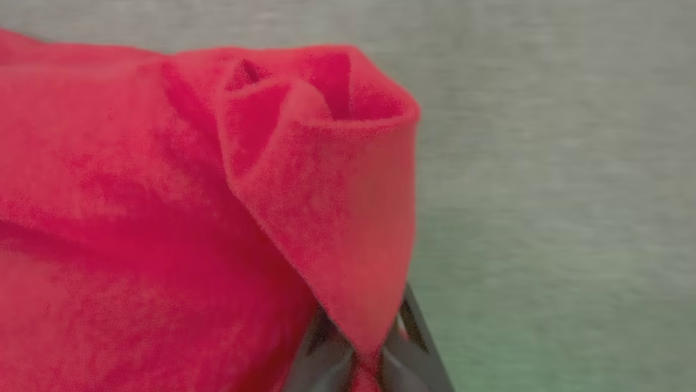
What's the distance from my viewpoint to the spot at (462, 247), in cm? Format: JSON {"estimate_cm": 13}
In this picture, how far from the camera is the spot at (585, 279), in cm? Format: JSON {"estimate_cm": 12}
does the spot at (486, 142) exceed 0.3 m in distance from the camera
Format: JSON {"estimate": false}
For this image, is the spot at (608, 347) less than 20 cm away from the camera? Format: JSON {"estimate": true}
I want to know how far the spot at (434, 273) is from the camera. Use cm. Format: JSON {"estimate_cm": 13}
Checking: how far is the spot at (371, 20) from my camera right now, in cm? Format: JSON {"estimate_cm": 14}
